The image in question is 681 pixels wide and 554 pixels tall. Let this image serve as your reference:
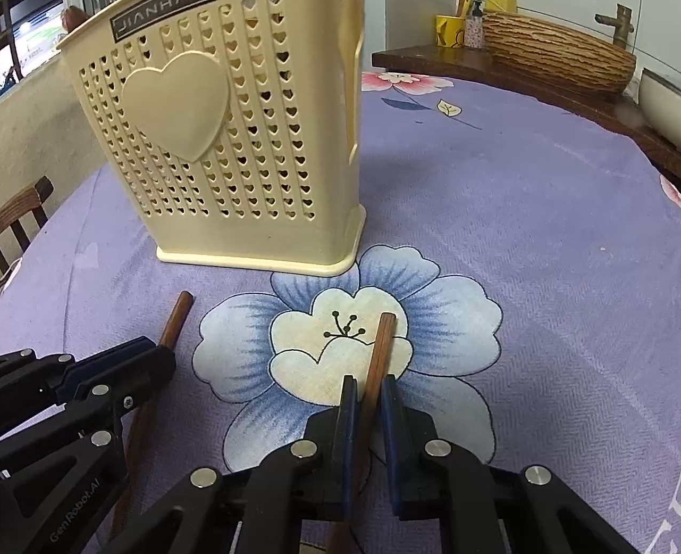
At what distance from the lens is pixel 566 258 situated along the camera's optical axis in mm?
161

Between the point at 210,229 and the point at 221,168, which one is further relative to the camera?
the point at 210,229

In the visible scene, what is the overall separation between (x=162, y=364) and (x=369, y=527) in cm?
11.0

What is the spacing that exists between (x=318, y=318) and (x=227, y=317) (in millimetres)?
47

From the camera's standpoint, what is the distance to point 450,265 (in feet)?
0.55

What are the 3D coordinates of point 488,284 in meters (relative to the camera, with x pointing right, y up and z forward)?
(0.075, -0.003, 0.155)

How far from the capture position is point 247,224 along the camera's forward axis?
6.21 inches

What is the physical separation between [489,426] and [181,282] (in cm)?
17.6

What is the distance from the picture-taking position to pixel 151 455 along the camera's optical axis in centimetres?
11.1

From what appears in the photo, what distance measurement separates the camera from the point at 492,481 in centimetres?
6.4

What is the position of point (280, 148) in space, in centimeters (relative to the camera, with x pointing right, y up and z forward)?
(-2.4, 5.1, 12.1)

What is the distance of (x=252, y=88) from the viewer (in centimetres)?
10.0

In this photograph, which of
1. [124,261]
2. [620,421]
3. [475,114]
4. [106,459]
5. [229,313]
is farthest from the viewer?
[475,114]

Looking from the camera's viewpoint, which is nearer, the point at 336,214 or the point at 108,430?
the point at 108,430

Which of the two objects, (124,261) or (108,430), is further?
(124,261)

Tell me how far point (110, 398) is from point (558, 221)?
0.845 feet

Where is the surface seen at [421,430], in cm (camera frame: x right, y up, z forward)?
(2.3, -4.5, 8.6)

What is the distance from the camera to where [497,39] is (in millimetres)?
504

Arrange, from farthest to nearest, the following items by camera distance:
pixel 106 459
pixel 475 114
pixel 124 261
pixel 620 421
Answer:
pixel 475 114 → pixel 124 261 → pixel 620 421 → pixel 106 459

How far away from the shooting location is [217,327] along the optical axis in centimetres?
15.4

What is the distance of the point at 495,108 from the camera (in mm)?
338

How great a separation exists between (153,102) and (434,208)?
0.558 feet

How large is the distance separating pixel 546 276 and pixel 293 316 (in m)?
0.14
